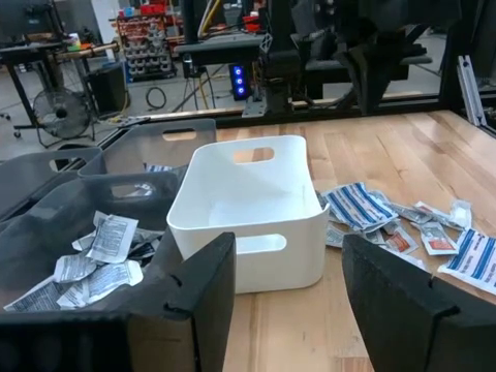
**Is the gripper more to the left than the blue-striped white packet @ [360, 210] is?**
Yep.

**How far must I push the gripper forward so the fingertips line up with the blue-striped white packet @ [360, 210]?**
It's 25.5 cm.

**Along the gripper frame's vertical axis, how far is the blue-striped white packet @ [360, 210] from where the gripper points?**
Go 9.7 cm down.

